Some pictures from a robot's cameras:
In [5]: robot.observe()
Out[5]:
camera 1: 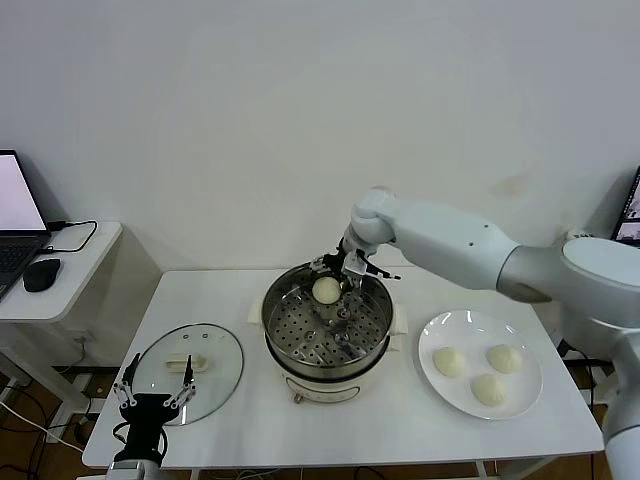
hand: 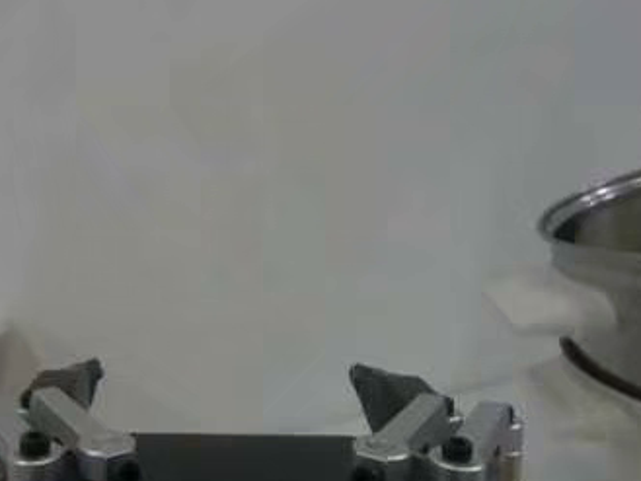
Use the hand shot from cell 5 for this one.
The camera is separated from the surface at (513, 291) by 15 inches.
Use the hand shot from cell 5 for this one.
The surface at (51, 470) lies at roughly 6 inches from the camera.
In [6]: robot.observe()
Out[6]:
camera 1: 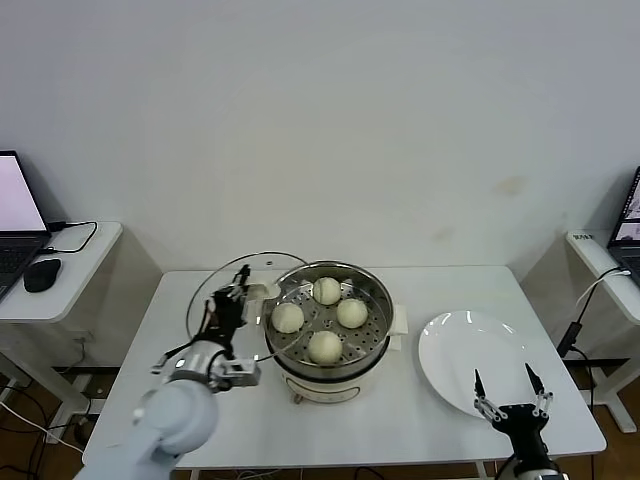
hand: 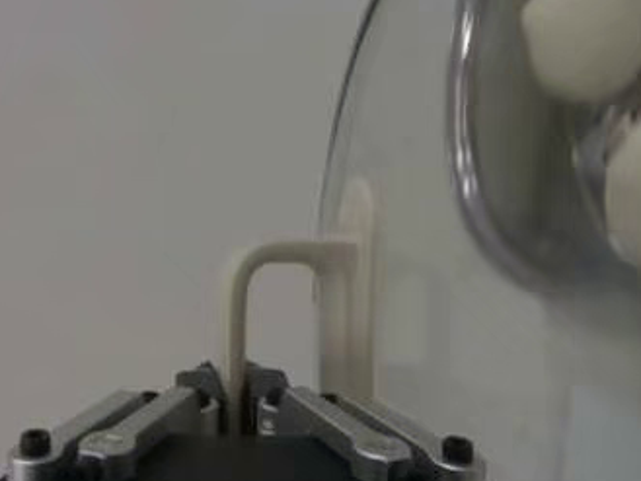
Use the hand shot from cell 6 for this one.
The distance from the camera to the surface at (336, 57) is 22 inches.
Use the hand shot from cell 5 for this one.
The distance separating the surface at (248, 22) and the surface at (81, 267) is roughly 12 inches.
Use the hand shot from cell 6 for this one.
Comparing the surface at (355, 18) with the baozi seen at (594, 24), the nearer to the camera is the baozi seen at (594, 24).
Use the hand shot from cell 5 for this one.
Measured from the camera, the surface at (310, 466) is 6 inches away.
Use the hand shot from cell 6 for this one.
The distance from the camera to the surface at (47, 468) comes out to 5 inches.
